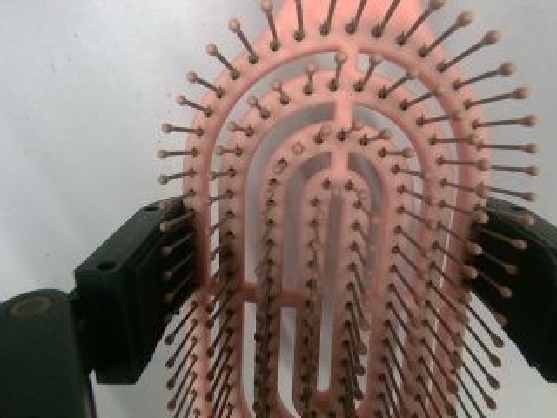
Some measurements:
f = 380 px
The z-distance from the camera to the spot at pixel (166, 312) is 7.8 centimetres.
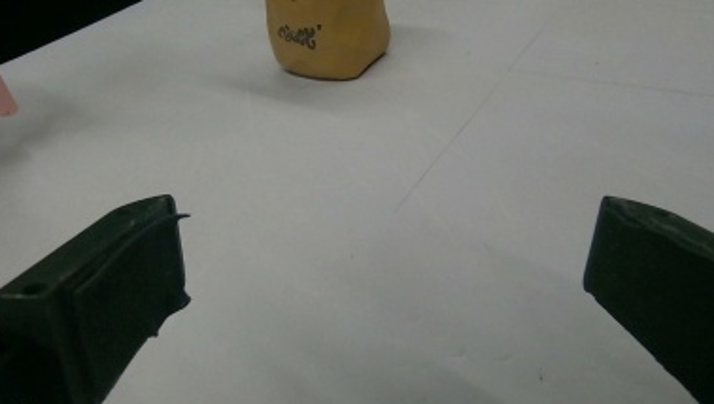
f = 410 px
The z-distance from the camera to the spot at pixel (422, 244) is 16.6 centimetres.
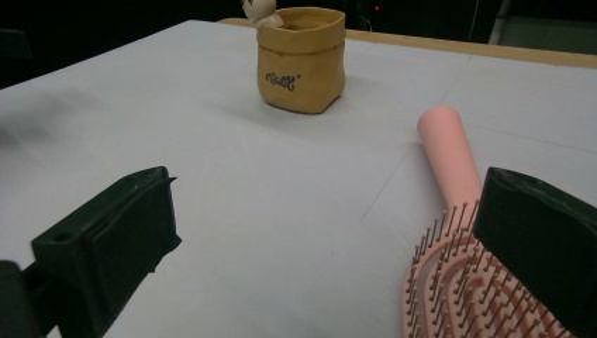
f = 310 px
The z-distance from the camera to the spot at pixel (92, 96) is 36.8 centimetres.
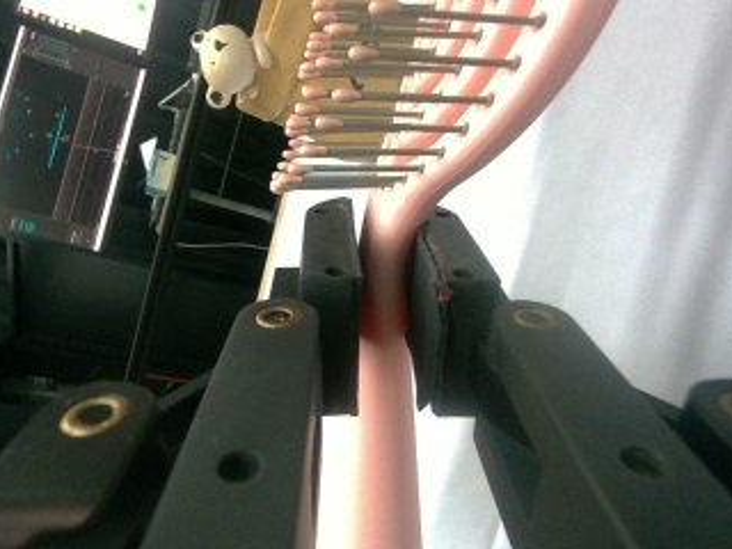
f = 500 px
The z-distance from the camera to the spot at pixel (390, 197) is 10.4 centimetres.
